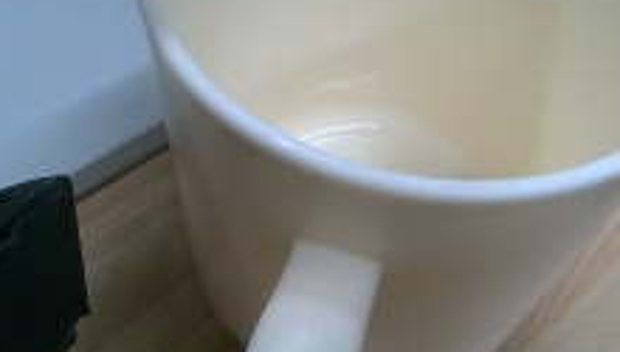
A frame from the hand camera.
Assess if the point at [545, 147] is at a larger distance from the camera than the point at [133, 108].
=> no
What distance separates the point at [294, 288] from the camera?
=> 7.2 centimetres
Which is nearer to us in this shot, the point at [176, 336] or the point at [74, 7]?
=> the point at [176, 336]
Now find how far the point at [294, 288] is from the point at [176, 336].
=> 8.3 centimetres
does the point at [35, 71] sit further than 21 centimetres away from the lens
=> no
